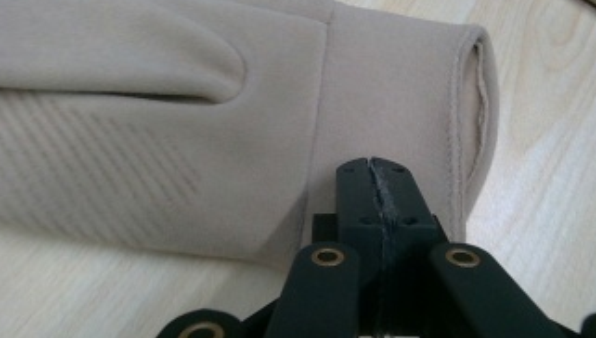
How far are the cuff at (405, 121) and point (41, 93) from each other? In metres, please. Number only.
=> 0.094
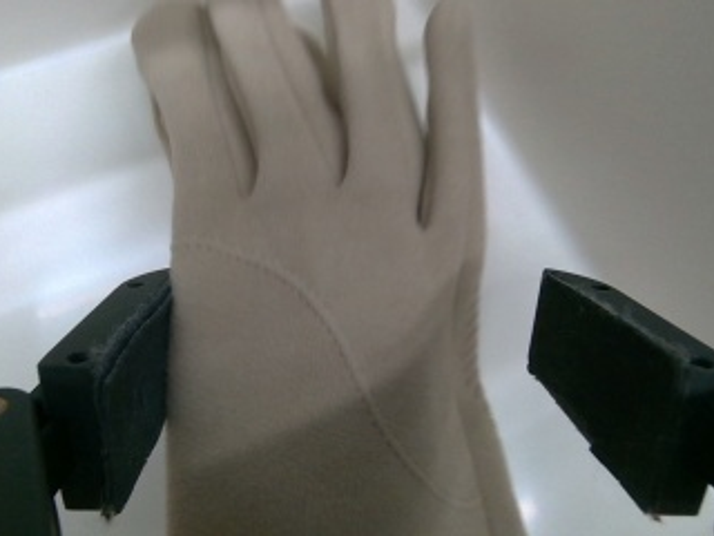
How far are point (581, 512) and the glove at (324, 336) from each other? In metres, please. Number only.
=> 0.108
